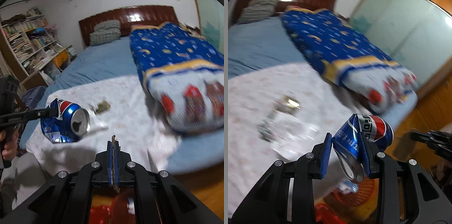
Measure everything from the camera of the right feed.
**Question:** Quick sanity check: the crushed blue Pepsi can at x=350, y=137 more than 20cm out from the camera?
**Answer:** no

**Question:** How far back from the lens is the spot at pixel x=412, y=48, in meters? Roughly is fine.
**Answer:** 1.14

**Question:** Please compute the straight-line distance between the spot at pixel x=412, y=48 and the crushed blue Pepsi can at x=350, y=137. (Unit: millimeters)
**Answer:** 1829

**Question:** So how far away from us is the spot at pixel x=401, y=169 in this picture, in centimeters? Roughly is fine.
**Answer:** 6

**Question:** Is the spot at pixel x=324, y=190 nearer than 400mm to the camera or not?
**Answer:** yes

